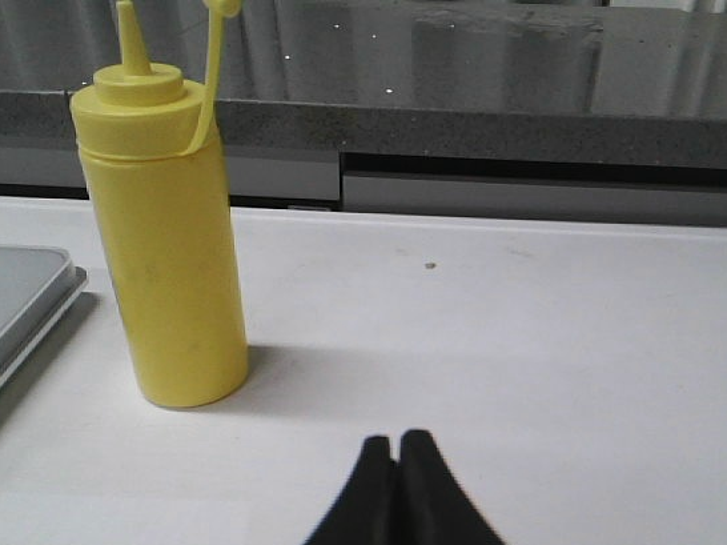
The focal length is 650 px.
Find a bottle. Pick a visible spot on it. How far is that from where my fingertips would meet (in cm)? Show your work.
Where the fingertips would meet: at (413, 484), depth ≈ 11.7 cm
Bottle: at (151, 152), depth ≈ 28.2 cm
Forward = object depth - fingertip depth = 28.2 - 11.7 = 16.5 cm
Right of the fingertips ≈ -10.8 cm
Down from the fingertips ≈ -9.7 cm
Distance = √(forward² + right² + down²) = √(16.5² + (-10.8)² + (-9.7)²) = 22.0 cm
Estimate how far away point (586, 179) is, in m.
0.576
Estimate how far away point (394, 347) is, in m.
0.416
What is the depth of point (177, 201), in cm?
29.7
